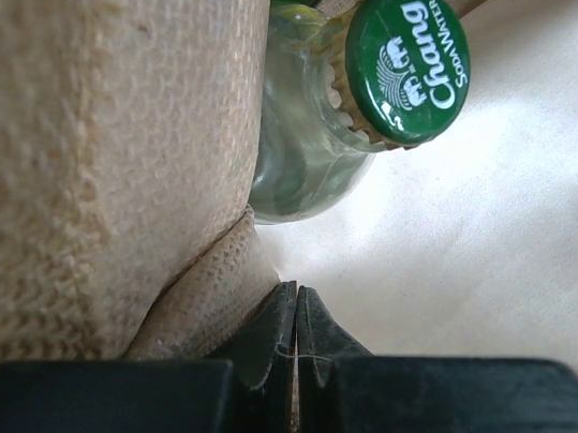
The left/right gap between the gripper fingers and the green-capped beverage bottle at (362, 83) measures 13 millimeters to the right.
